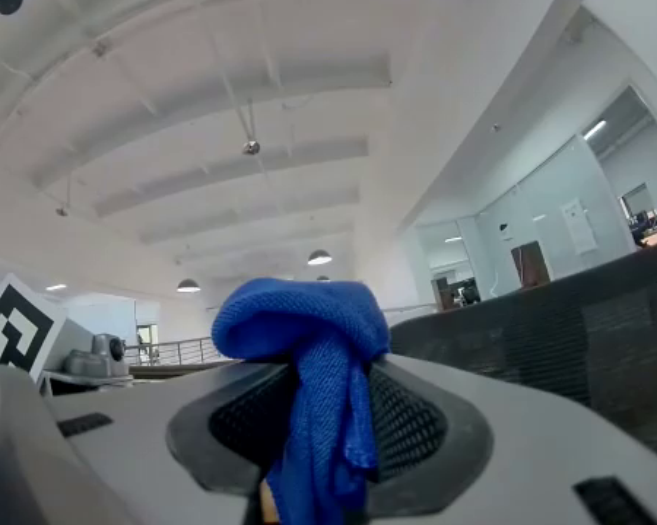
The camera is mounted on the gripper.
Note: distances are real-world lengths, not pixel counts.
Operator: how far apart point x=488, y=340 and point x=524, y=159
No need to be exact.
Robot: 12 ft
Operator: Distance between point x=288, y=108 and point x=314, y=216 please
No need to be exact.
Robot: 9 ft
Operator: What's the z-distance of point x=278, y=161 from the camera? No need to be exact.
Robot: 11 ft
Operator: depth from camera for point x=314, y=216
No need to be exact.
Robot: 16 ft
